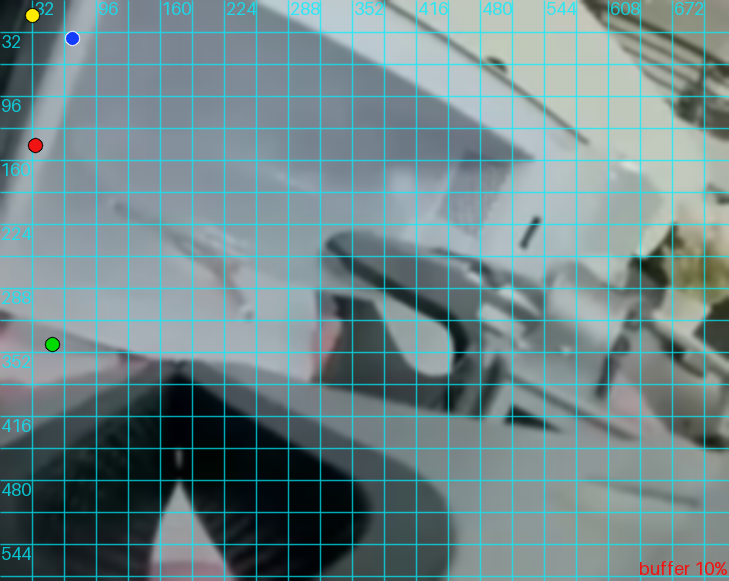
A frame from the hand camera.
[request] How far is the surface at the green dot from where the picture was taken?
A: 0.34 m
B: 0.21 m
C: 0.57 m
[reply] B
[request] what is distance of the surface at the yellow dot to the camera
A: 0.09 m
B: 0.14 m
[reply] A
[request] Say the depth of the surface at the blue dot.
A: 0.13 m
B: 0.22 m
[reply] A
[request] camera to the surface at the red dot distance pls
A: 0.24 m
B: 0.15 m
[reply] B
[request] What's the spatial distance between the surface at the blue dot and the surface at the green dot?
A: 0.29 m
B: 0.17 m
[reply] B
